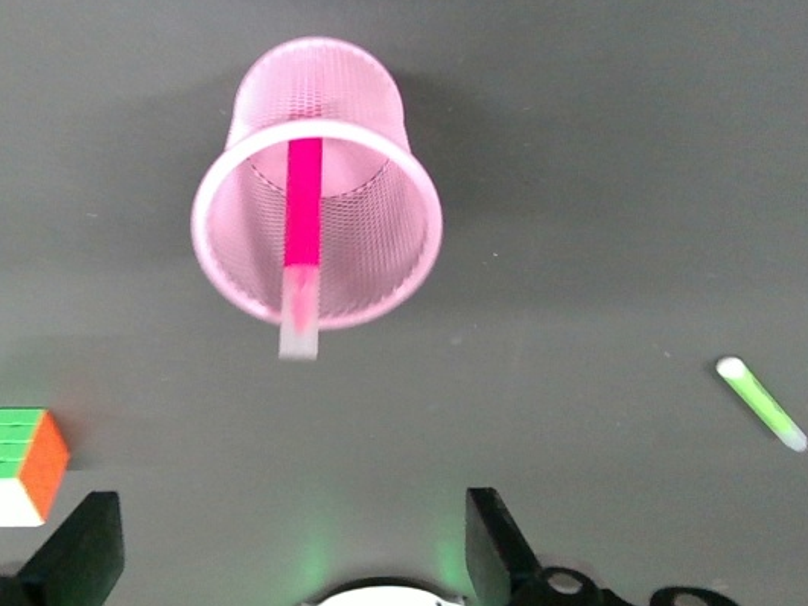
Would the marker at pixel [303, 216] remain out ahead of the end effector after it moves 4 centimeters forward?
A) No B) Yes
B) Yes
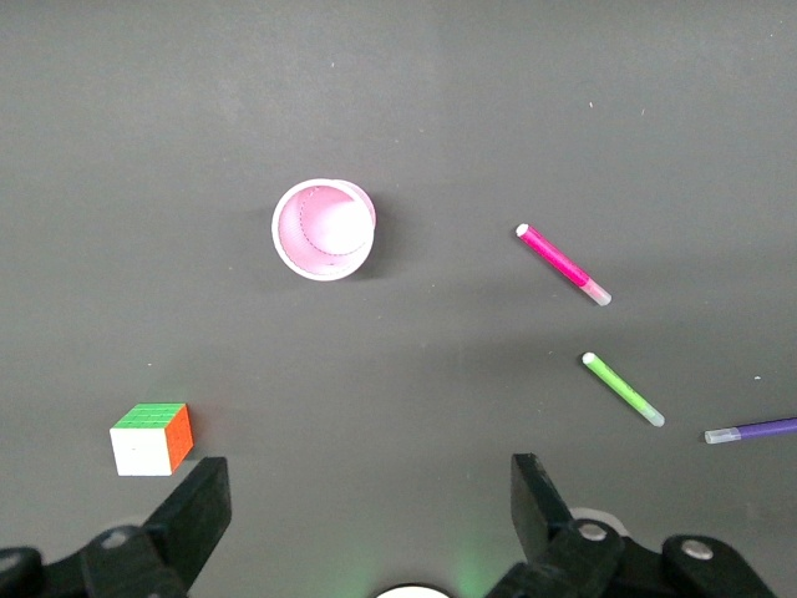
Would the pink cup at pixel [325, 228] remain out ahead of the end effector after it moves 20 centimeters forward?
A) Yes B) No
A) Yes
